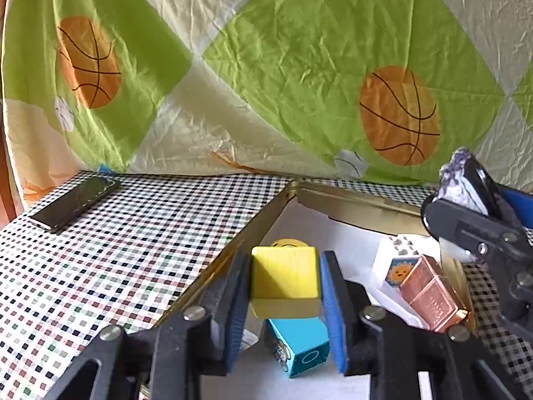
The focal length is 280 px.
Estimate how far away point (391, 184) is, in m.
0.483
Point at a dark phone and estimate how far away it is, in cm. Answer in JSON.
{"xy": [68, 207], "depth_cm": 32.2}
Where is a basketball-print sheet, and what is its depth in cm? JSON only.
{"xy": [365, 25], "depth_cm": 34.8}
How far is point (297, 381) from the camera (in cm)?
15.6
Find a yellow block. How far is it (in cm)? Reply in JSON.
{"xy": [286, 284], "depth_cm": 10.1}
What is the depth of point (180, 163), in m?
0.441
